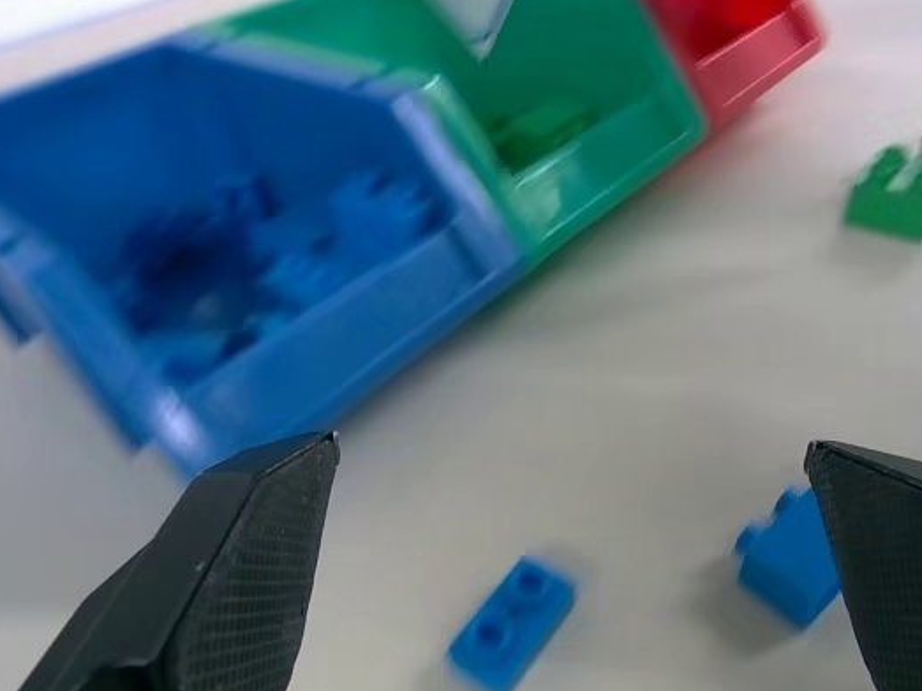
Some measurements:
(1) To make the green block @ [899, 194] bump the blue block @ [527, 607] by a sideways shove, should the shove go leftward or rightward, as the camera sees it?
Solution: leftward
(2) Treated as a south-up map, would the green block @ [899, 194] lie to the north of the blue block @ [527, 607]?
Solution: no
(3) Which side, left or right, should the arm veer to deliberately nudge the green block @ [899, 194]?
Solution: right
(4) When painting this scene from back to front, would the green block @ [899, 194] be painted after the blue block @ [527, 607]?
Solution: no
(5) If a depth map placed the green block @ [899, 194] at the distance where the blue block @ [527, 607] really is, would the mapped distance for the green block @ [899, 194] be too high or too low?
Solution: too low
